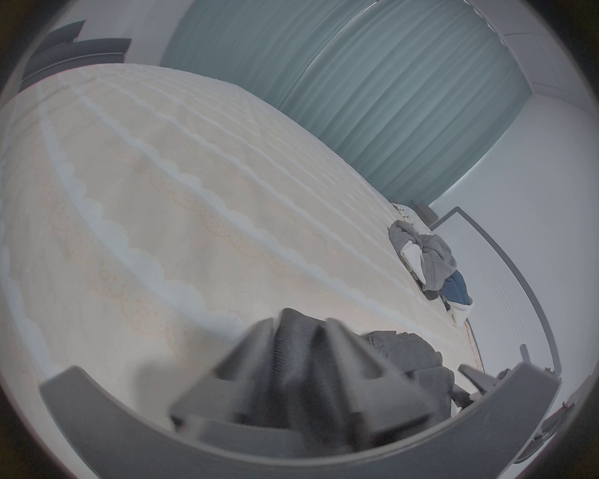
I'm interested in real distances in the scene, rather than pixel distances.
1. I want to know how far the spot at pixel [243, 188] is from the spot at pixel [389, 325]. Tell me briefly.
I'd say 22.7 centimeters.
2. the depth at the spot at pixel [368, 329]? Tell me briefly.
It's about 14.0 centimeters away.
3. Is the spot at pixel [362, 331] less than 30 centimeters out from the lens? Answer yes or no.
yes
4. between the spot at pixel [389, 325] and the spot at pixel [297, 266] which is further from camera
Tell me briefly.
The spot at pixel [389, 325] is more distant.
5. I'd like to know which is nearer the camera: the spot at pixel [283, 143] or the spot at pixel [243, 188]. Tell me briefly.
The spot at pixel [243, 188], I think.
